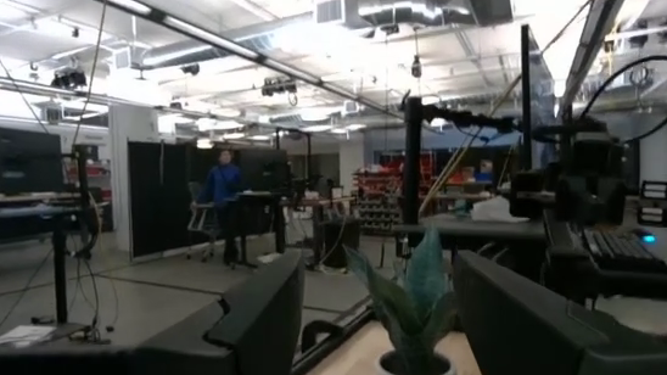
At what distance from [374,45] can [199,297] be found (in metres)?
3.492

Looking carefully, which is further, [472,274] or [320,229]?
[320,229]

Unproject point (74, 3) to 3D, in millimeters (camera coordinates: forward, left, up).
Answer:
(3762, 2416, 1724)

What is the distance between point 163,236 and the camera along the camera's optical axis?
15.464 ft

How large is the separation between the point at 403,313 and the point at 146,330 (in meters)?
2.766

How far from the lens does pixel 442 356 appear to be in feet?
1.572

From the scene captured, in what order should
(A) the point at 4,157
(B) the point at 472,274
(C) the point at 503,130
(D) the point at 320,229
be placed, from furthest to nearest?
(D) the point at 320,229 → (A) the point at 4,157 → (C) the point at 503,130 → (B) the point at 472,274

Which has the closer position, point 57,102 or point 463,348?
point 463,348

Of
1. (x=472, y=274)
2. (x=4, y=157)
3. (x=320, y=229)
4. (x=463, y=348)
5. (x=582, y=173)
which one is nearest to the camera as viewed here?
(x=472, y=274)

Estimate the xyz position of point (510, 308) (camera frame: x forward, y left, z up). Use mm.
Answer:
(73, -34, -23)

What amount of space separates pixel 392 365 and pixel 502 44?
4.926m

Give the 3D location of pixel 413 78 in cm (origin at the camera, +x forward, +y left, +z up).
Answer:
(526.7, -106.9, 145.3)

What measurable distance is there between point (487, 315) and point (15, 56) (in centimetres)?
610.8

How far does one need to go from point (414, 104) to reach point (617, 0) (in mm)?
2562

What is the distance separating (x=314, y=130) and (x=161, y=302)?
314.0cm

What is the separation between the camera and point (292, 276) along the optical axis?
0.287 ft

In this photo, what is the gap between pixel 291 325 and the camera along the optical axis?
3.46 inches

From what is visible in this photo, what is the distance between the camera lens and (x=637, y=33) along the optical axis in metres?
4.150

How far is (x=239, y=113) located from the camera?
5.714 meters

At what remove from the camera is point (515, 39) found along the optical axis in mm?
4461

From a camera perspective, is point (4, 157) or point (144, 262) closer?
point (4, 157)

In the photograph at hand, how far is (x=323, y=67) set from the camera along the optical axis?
5277mm

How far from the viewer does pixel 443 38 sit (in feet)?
15.319
